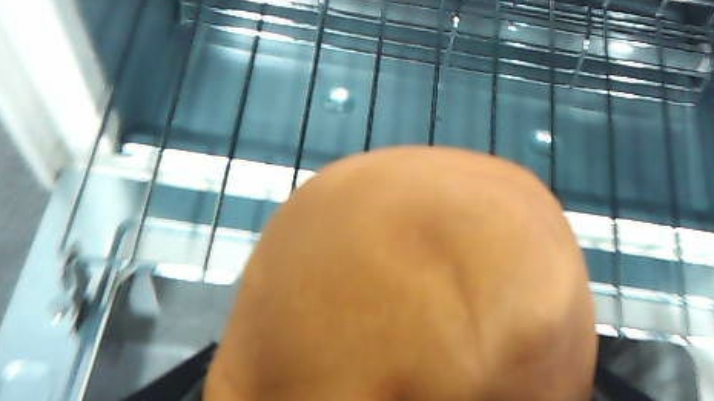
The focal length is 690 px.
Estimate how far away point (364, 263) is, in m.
0.088
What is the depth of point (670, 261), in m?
0.292
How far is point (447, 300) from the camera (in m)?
0.086
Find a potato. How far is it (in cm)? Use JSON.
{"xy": [401, 367], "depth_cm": 8.4}
